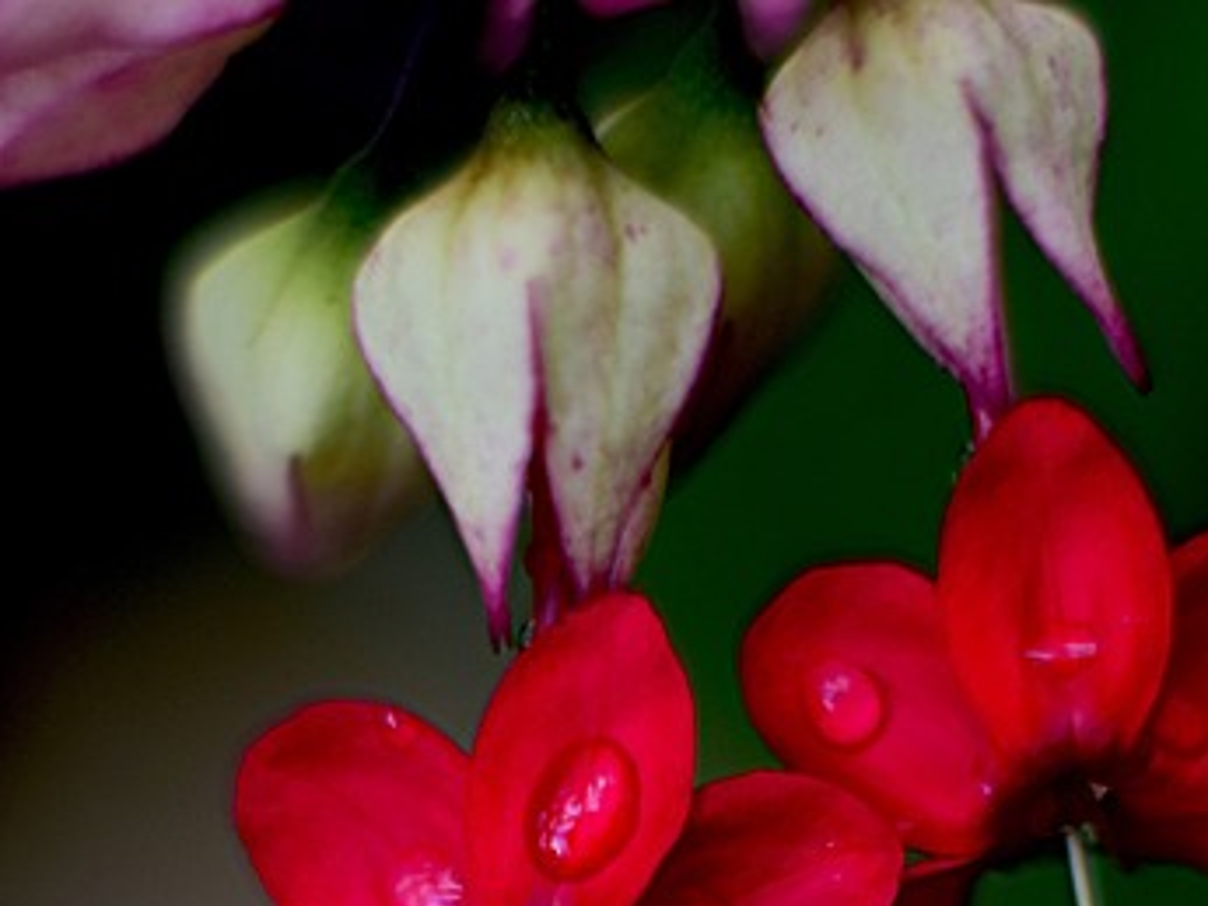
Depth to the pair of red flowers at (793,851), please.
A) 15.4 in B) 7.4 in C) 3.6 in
B

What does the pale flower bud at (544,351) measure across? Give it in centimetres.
1.1 cm

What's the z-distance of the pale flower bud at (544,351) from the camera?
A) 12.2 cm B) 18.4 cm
B

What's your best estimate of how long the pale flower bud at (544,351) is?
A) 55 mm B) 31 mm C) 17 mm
C

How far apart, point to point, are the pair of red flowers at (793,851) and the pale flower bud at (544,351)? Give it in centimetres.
1.9 cm

